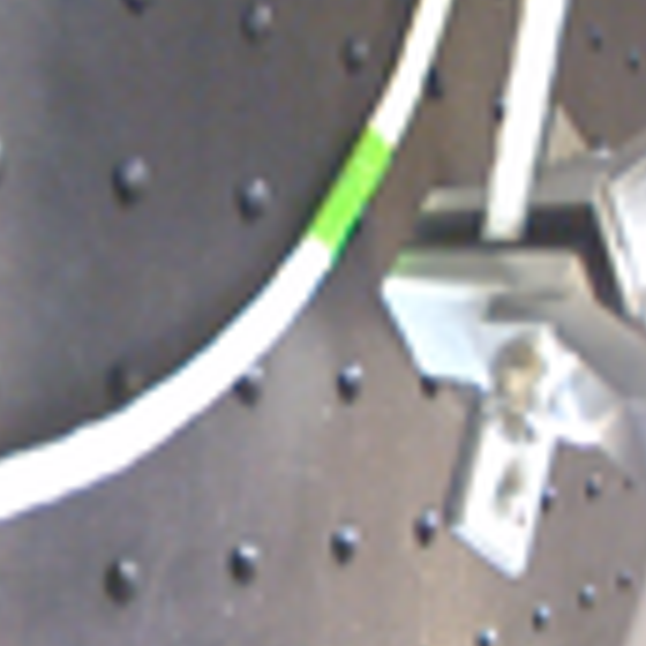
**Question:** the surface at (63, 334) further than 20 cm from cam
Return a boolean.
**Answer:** False

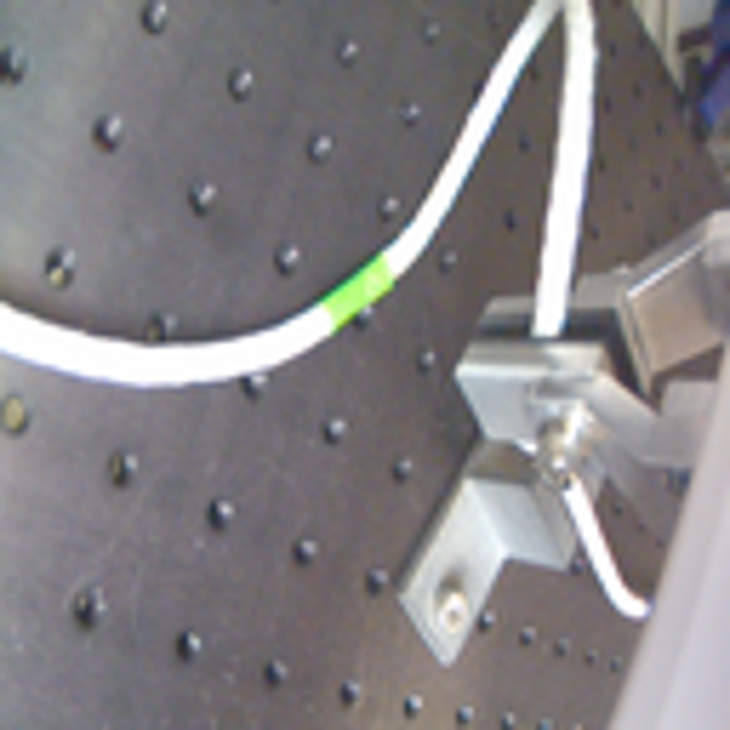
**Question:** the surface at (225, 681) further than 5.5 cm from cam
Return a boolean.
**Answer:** True

